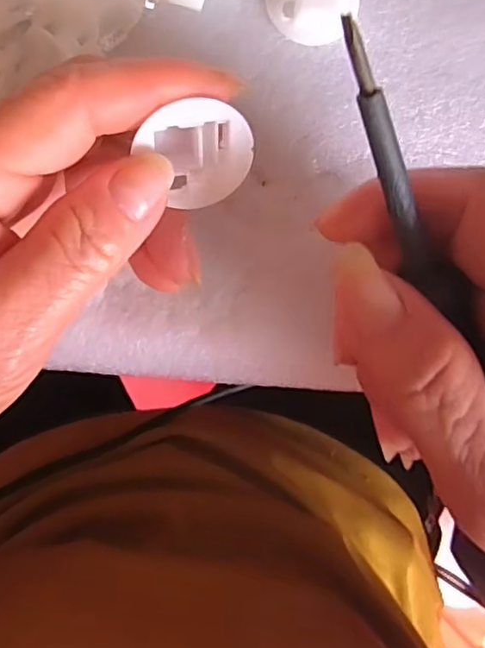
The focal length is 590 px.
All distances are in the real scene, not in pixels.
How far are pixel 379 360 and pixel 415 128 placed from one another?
109mm

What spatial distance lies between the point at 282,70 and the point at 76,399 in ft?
1.235

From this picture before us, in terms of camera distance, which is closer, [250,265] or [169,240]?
[169,240]

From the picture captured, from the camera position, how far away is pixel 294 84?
0.202 meters

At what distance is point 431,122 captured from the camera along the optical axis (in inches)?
8.24

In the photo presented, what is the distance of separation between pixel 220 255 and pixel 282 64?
73 millimetres

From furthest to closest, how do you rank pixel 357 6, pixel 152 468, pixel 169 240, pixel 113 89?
pixel 152 468
pixel 357 6
pixel 169 240
pixel 113 89

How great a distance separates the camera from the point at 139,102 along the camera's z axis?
0.451 ft

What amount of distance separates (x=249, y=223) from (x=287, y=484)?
0.167 m

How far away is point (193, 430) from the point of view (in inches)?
13.44

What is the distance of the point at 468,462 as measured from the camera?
5.40 inches

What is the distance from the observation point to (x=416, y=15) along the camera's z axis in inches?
8.02

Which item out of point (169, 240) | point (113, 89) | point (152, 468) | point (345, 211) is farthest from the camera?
point (152, 468)

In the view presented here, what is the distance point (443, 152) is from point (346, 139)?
0.118ft

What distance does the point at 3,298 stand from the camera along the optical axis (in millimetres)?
131

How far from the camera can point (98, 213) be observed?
139mm

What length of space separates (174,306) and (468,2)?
15.5cm

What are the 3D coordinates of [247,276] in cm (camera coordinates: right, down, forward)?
(0.2, -1.8, 21.5)

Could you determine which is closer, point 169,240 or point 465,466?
point 465,466

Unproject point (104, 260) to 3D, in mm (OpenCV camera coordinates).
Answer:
(-34, -16, 142)

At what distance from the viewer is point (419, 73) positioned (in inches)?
8.13

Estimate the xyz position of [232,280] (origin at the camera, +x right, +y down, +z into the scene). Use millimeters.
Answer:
(-4, -16, 214)

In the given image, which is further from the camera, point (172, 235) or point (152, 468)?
point (152, 468)
